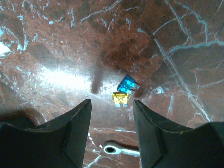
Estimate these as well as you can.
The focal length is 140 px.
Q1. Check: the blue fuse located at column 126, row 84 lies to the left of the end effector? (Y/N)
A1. N

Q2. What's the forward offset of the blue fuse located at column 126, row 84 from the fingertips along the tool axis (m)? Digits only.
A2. 0.012

